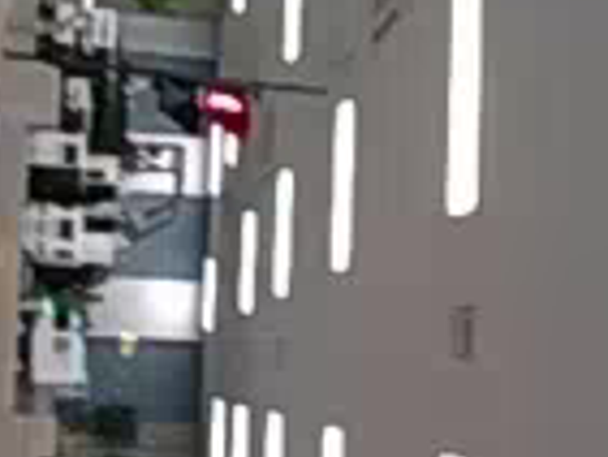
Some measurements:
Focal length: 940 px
Depth of point x=36, y=377 minus depth of point x=441, y=71? Use cm. Number only.
334

Depth reading at point x=394, y=153? Use cm. Number only.
558

Estimate the distance between the camera and point x=75, y=148. Use cm. Number only.
822

How much distance separates the camera from point x=519, y=170? Use cm. Number only.
394

Would you say point x=519, y=36 lies more than 190 centimeters from where the camera is?
Yes

Compute the depth of point x=450, y=347 in camera coordinates. Use cm. Number only.
450

